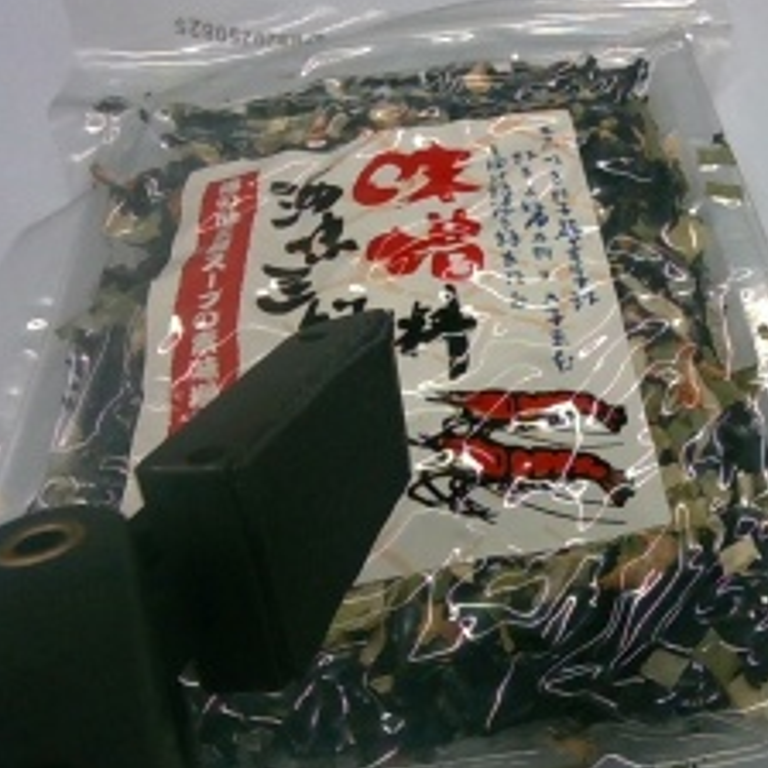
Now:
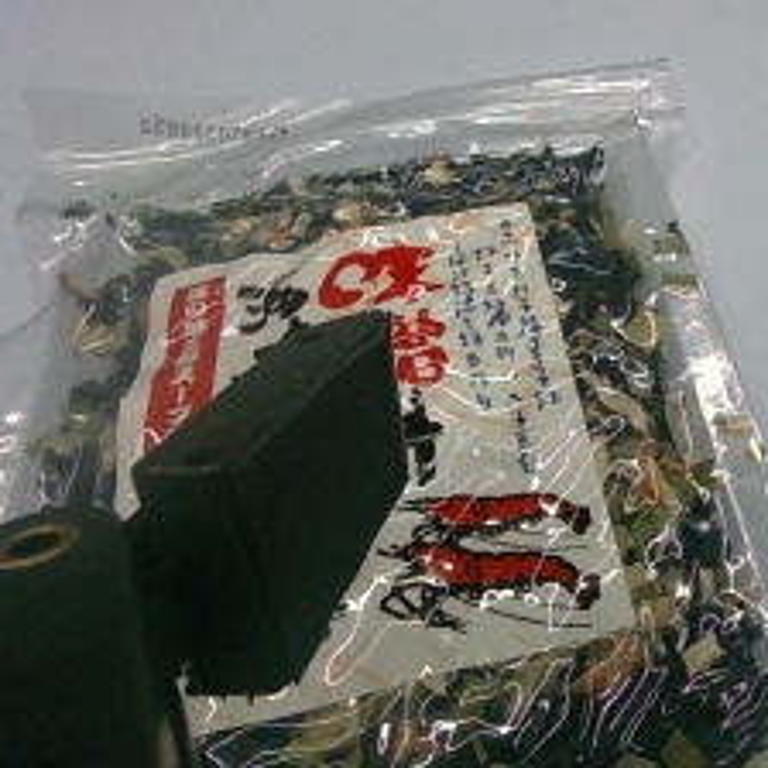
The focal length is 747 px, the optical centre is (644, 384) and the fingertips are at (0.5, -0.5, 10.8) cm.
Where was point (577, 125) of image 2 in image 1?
[621, 37]
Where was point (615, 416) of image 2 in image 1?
[655, 319]
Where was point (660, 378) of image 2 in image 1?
[701, 286]
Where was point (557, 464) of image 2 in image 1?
[592, 363]
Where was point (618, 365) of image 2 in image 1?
[660, 268]
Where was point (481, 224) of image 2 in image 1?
[521, 129]
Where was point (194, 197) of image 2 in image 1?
[229, 96]
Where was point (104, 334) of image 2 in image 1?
[135, 223]
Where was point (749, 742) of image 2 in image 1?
out of view
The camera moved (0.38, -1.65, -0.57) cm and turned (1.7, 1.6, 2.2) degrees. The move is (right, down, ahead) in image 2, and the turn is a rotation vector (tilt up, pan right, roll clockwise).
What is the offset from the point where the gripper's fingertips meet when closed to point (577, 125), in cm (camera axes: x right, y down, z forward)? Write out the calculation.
Match in image 1: (621, 37)
Lens distortion: small
Without the rotation = (621, 37) rotated by (-1.7, -1.6, -2.2) degrees = (588, 65)
Shift in y = 65 - 125 = -60 px
Pixels from centre = 65 - 384 = -319 px
Depth = (focal length * move down - pixels from centre * move ahead) / shift = (747 * (-1.65) - (-319) * (-0.57)) / (-60) = (-1232.55 - 181.83) / (-60) = -1414.38 / (-60) = 23.6 cm
Right of the camera = (x - centre x) * depth / focal length = (577 - 644) * 23.6 / 747 = -2.1 cm
Down from the camera = (y - centre y) * depth / focal length = (125 - 384) * 23.6 / 747 = -8.2 cm
Offset = (right, down, depth) - fingertips = (-2.1, -8.2, 23.6) - (0.5, -0.5, 10.8) = (-2.6, -7.7, 12.8) cm
If I closed now, would that point be between the fingertips? no
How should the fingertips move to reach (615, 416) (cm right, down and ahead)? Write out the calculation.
Match in image 1: (655, 319)
Lens distortion: small
Without the rotation = (655, 319) rotated by (-1.7, -1.6, -2.2) degrees = (632, 341)
Shift in y = 341 - 416 = -75 px
Pixels from centre = 341 - 384 = -43 px
Depth = (focal length * move down - pixels from centre * move ahead) / shift = (747 * (-1.65) - (-43) * (-0.57)) / (-75) = (-1232.55 - 24.51) / (-75) = -1257.06 / (-75) = 16.8 cm
Right of the camera = (x - centre x) * depth / focal length = (615 - 644) * 16.8 / 747 = -0.7 cm
Down from the camera = (y - centre y) * depth / focal length = (416 - 384) * 16.8 / 747 = 0.7 cm
Offset = (right, down, depth) - fingertips = (-0.7, 0.7, 16.8) - (0.5, -0.5, 10.8) = (-1.2, 1.2, 6.0) cm
If I closed now, would that point be between the fingertips? no
